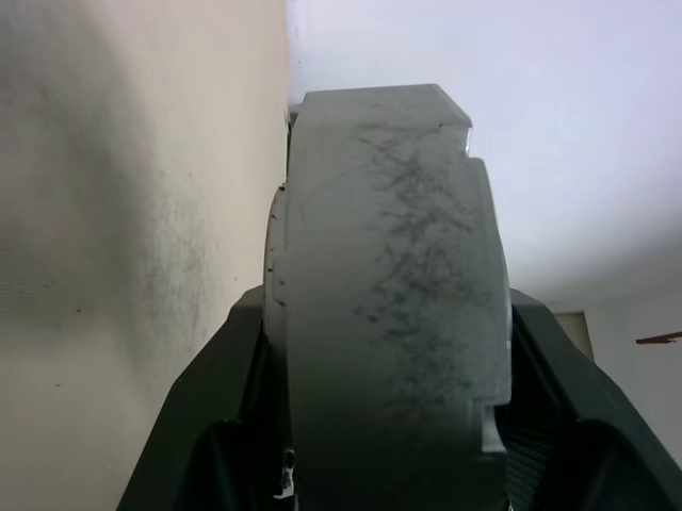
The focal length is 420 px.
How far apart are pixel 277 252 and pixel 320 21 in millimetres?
673

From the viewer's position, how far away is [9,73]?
9.5cm

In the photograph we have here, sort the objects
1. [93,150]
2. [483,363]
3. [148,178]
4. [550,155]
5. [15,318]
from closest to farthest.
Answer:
[483,363] → [15,318] → [93,150] → [148,178] → [550,155]

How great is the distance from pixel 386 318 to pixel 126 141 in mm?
128

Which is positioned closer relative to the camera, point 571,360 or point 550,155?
point 571,360

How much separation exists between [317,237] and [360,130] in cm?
2.3

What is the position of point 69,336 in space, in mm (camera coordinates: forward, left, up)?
(115, 75, -22)

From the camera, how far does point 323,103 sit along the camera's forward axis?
8.5 centimetres

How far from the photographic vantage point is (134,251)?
14.9cm

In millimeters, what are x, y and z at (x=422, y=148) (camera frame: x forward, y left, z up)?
(71, -14, 18)

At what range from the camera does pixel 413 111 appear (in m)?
0.079

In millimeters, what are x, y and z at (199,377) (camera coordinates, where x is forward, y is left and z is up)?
(64, 22, -19)

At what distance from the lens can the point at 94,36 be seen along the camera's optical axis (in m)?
0.129

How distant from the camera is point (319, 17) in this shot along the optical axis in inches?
24.66

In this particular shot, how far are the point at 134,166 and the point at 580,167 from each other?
3.189ft

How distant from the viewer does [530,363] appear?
6.4 cm

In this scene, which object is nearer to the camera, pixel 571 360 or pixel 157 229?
pixel 571 360

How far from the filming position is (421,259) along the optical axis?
6.2 centimetres

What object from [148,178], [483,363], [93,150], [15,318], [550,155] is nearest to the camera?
[483,363]

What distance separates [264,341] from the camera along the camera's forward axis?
0.070m

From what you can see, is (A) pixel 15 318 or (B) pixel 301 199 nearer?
(B) pixel 301 199

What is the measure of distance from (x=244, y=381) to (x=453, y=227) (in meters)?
0.039

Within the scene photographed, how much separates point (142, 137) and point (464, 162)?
0.132 metres
